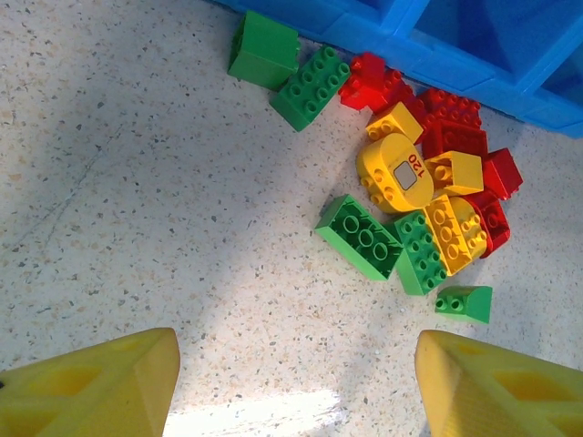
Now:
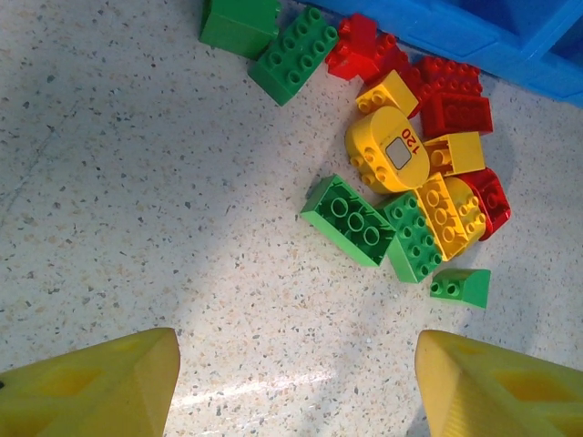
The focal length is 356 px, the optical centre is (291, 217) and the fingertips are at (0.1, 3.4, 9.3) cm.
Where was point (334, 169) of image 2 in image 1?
[346, 190]
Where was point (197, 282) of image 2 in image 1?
[220, 290]
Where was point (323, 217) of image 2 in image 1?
[336, 233]
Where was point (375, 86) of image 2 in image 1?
[384, 116]
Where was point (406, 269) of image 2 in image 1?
[413, 281]
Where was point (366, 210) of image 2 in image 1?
[375, 228]
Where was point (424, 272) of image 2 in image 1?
[429, 285]
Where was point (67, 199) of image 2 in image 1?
[109, 210]
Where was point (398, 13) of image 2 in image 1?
[403, 51]
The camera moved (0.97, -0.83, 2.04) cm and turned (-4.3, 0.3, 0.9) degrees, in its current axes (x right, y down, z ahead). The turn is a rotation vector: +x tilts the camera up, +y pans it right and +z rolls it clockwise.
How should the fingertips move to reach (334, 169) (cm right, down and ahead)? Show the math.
Same point in image 1: (346, 190)
Lens distortion: small, but the parallax is too slight for a reliable depth
Depth by eye ≈ 26.2 cm
Right of the camera = (x - centre x) · depth / focal length = (334 - 291) · 26.2 / 356 = 3.2 cm
Down from the camera = (y - centre y) · depth / focal length = (169 - 217) · 26.2 / 356 = -3.5 cm
Offset = (right, down, depth) - fingertips = (3.2, -3.5, 26.2) - (0.1, 3.4, 9.3) = (3.1, -6.9, 16.9) cm
Is that point where the fingertips would close? no
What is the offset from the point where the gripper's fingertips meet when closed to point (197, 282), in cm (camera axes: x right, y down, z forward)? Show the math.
Same point in image 1: (220, 290)
Lens distortion: small
Corrected for the turn = (220, 290) rotated by (4.3, -0.3, -0.9) degrees = (220, 264)
Disparity in x = 220 - 197 = 23 px
Pixels from centre = 220 - 291 = -71 px
Depth = (focal length · move right - pixels from centre · move ahead) / disparity = (356 · 0.97 - (-71) · 2.04) / 23 = (345.32 - (-144.84)) / 23 = 490.16 / 23 = 21.3 cm
Right of the camera = (x - centre x) · depth / focal length = (197 - 291) · 21.3 / 356 = -5.6 cm
Down from the camera = (y - centre y) · depth / focal length = (282 - 217) · 21.3 / 356 = 3.9 cm
Offset = (right, down, depth) - fingertips = (-5.6, 3.9, 21.3) - (0.1, 3.4, 9.3) = (-5.7, 0.5, 12.0) cm
Is that point where the fingertips would close? no
